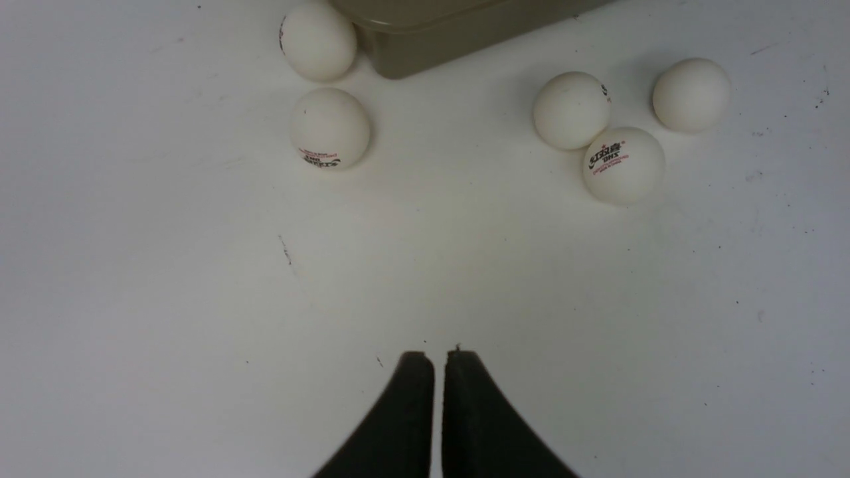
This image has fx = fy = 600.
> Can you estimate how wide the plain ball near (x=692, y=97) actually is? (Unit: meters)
0.039
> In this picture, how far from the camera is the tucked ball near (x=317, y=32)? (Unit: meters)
0.303
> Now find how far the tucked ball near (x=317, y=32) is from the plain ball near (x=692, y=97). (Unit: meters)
0.206
